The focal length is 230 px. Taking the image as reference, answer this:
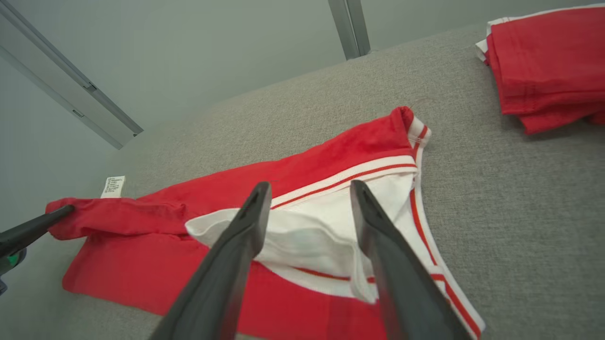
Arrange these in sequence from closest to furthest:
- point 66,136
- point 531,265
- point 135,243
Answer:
1. point 531,265
2. point 135,243
3. point 66,136

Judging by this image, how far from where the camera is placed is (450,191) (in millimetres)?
159

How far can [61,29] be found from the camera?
26.27 inches

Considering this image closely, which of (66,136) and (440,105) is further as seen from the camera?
(66,136)

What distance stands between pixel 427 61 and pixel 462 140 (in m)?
0.135

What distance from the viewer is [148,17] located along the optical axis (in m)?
0.621

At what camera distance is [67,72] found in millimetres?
758

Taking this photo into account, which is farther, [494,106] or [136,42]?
[136,42]

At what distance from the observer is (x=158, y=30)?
25.42 inches

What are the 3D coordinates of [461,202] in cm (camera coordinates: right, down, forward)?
(10.4, 2.3, 15.2)

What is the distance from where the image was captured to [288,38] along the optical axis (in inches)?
24.65

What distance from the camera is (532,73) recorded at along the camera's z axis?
0.490 feet

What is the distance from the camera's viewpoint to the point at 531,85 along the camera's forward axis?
0.470ft

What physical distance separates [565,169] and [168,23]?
827 millimetres

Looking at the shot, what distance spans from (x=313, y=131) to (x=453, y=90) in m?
0.140

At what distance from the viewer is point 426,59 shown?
10.65 inches

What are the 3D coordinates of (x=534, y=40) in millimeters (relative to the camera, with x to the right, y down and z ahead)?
(186, -102, 177)

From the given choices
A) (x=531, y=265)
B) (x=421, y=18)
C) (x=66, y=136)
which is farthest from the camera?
(x=66, y=136)

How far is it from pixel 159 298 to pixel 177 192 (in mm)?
121

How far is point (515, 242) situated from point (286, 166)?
178 mm

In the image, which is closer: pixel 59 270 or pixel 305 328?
pixel 305 328

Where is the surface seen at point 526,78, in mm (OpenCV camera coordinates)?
(146, -58, 147)

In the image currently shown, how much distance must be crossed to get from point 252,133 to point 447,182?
0.779 ft
